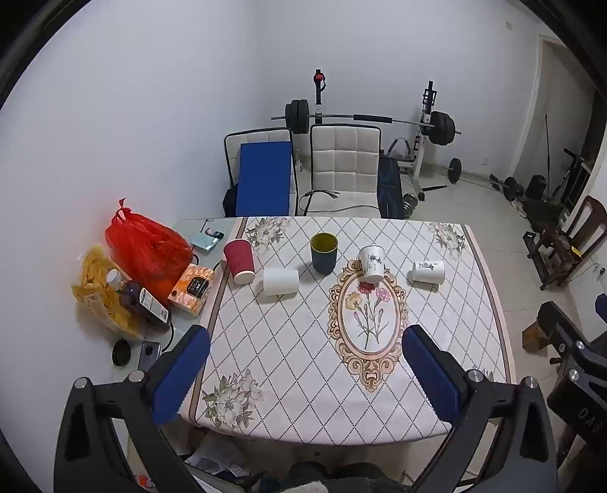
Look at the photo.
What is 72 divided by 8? 72 divided by 8 is 9.
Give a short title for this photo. Cups on a dining table
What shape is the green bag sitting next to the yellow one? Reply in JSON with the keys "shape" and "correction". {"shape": "crumpled and bulging, with a tied top", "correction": "The bag next to the yellow one is red, not green."}
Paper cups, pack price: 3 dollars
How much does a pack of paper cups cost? A pack of paper cups costs 3 dollars.
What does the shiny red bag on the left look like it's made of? Thin plastic
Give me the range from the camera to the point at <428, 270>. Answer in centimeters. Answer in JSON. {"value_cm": 57.6}
